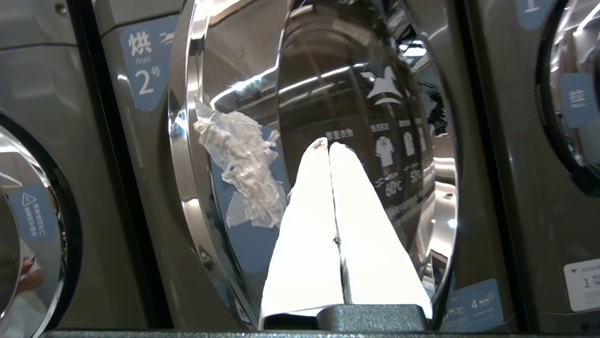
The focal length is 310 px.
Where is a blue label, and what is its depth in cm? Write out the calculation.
Pixel: (146, 38)
Edges: (137, 107), (150, 21)
Size in the image = √((150 − 137)² + (107 − 21)²) = 87 px
Actual size ≈ 15.4 cm
Depth = focal length × actual size / size in the image = 310 × 15.4 / 87 = 54.9 cm
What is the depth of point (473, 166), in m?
0.582
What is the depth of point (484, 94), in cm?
59.3
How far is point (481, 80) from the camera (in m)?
0.594
